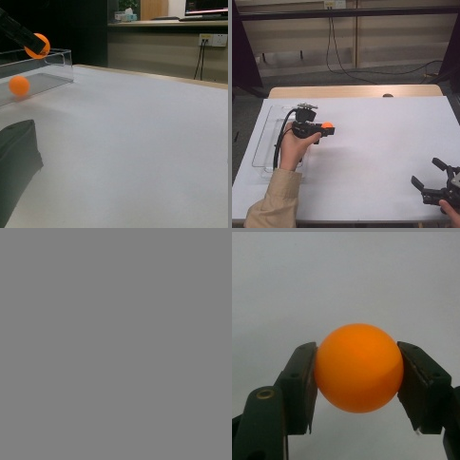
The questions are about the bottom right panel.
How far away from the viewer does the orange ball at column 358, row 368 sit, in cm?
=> around 6.9 centimetres
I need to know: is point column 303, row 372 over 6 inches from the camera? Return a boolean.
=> false
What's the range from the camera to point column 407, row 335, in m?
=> around 0.267 metres
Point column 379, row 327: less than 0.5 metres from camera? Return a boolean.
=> true
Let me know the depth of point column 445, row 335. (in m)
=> around 0.289 metres
